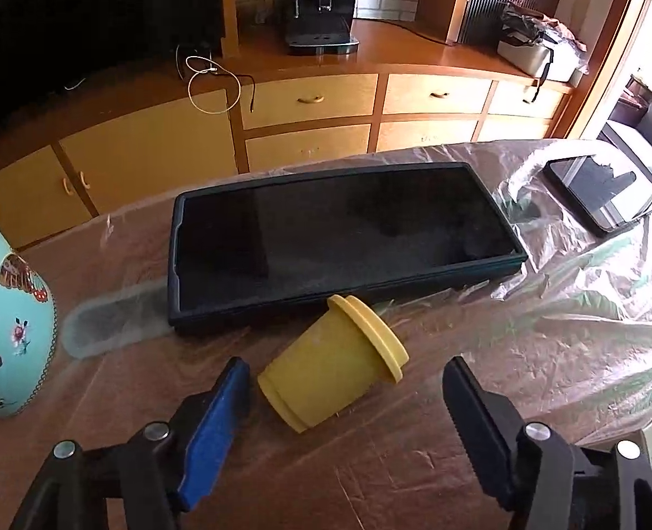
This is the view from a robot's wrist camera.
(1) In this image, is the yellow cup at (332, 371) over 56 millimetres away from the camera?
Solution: Yes.
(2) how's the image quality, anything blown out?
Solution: Fairly clear, with bright glare on the plastic at right
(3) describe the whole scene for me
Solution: A table covered in clear, wrinkled plastic has a yellow cup lying on its side in front of a large black tablet-like device. Two black gripper jaws reach in from the bottom, a phone-like device sits at the right, and part of a light blue decorated object shows at the left. Behind the table is a wooden counter with drawers and cupboards, with a cable and a black machine on top.
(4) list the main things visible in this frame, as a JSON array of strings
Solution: ["yellow cup", "black tablet-like device", "phone-like device", "plastic table cover", "wooden cabinets with drawers", "white cable", "black machine on the counter", "light blue decorated object", "gripper jaws"]
